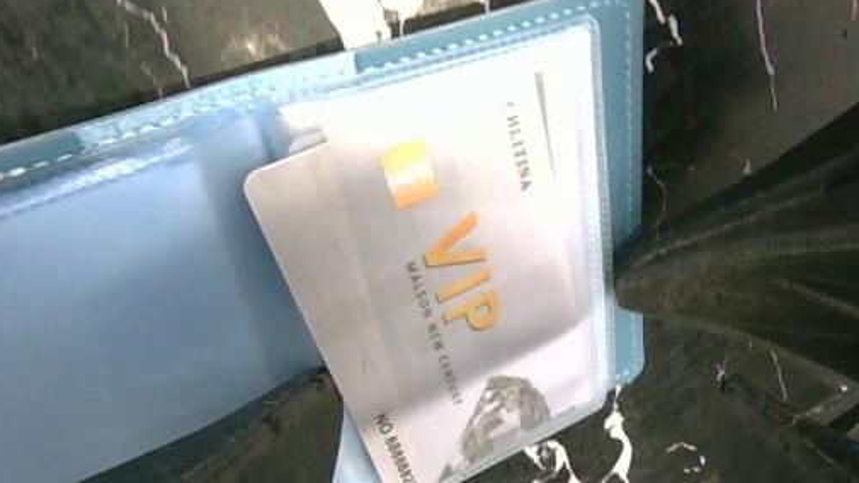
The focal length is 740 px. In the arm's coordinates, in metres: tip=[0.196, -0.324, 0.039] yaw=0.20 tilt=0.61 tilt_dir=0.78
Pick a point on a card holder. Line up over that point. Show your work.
Card holder: pixel (48, 346)
Spot straight below the gripper: (489, 350)
Gap right in the image ≈ -0.078 m
Gap up in the image ≈ 0.024 m
Image right, in the arm's axes = (cos(yaw), sin(yaw)) = (cos(0.20), sin(0.20)) = (0.980, 0.199)
Image up, in the arm's axes = (-sin(yaw), cos(yaw)) = (-0.199, 0.980)
Move = gap right × image right + gap up × image up = -0.078 × (0.980, 0.199) + 0.024 × (-0.199, 0.980) = (-0.081, 0.008) m
Target = tip + move = (0.196, -0.324) + (-0.081, 0.008) = (0.115, -0.316) m
Distance to move = √((-0.081)² + 0.008²) = 0.081 m
Lined up to begin with (within 0.02 m)? 0.081 ≥ 0.02, so no
